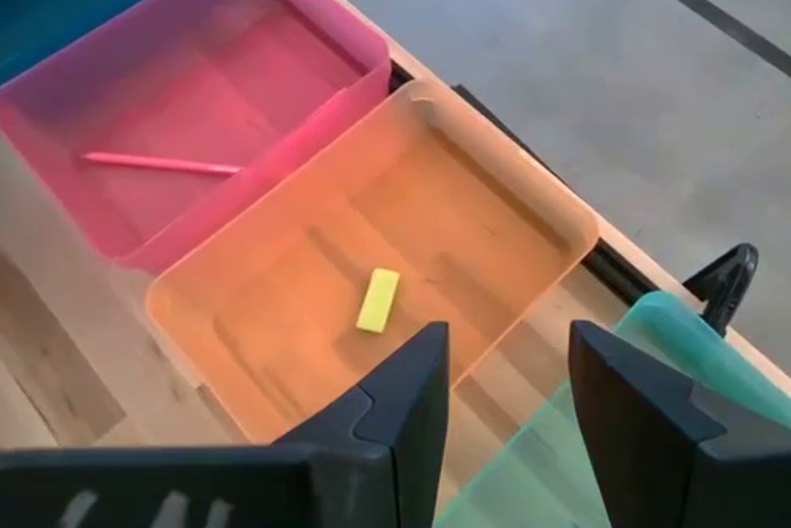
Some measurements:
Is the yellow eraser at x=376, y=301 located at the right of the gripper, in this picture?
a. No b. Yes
a
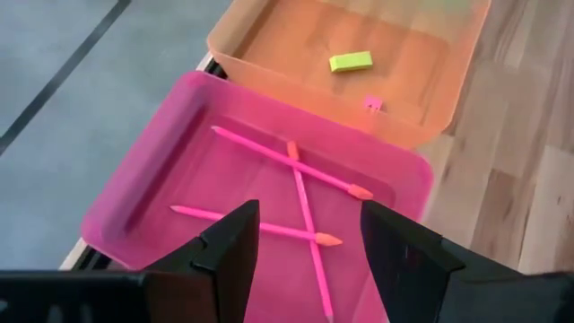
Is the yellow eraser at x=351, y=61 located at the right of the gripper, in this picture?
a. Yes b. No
a
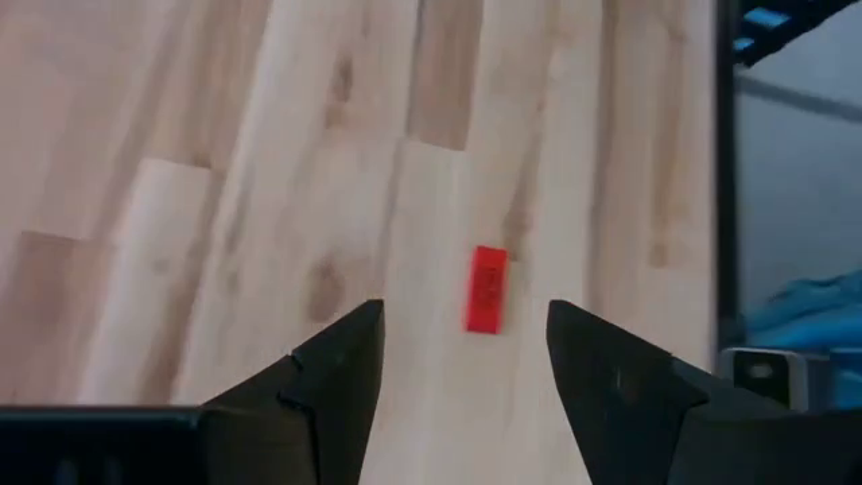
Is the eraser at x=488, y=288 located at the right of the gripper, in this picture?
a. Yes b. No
a
